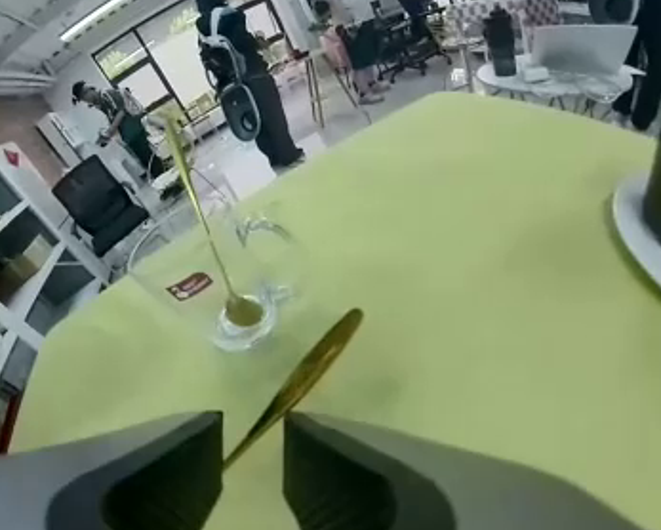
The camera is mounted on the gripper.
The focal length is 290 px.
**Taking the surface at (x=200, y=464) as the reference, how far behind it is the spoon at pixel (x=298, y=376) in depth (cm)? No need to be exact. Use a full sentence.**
The distance from the camera to the spoon at pixel (x=298, y=376) exceeds that to the surface at (x=200, y=464) by 9 centimetres.

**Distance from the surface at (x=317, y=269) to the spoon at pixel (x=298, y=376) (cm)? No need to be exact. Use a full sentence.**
Between the spoon at pixel (x=298, y=376) and the surface at (x=317, y=269), the distance is 9 centimetres.

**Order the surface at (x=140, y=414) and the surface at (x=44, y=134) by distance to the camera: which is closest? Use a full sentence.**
Weighing the surface at (x=140, y=414) against the surface at (x=44, y=134) for camera distance, the nearer is the surface at (x=140, y=414).

